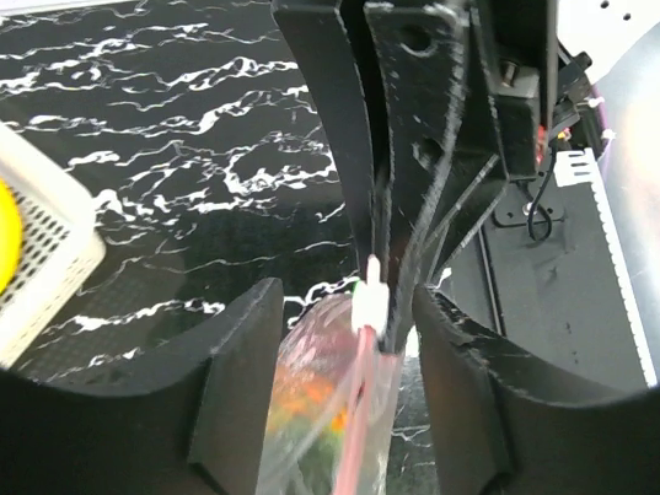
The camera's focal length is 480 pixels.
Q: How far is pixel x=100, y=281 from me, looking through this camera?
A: 49.0 cm.
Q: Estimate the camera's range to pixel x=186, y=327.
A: 47.1 cm.
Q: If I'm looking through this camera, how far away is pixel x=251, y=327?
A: 11.1 cm.
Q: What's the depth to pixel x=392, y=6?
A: 10.1 cm.
